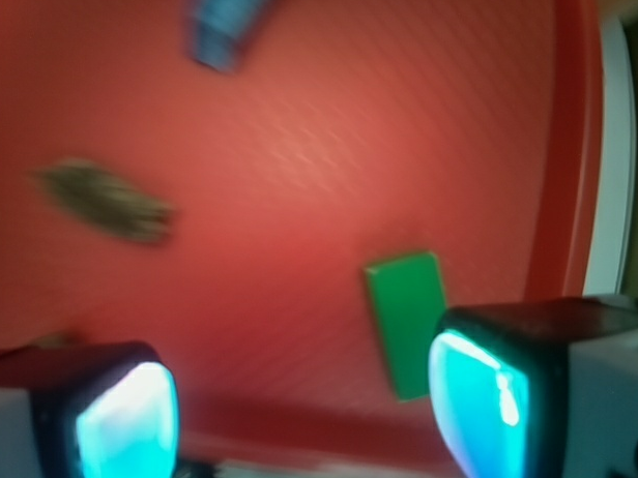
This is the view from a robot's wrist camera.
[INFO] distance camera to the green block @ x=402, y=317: 6.3 inches
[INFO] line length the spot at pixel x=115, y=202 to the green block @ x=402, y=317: 5.7 inches
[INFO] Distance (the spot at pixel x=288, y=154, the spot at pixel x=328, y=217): 1.4 inches
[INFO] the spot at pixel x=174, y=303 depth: 6.5 inches
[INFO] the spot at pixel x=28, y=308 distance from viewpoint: 6.3 inches
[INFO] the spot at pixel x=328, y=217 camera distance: 6.6 inches
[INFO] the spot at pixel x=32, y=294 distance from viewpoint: 6.3 inches
